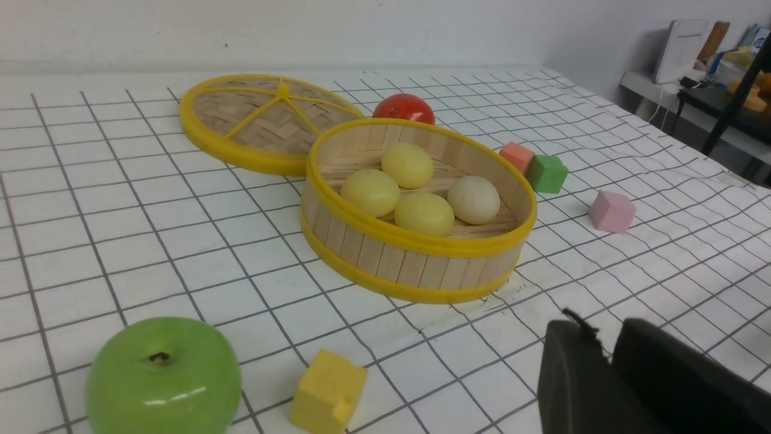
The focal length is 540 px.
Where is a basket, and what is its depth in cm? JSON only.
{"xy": [416, 267], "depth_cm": 43.6}
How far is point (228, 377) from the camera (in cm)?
29.8
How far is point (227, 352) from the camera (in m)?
0.306
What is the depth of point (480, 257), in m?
0.444
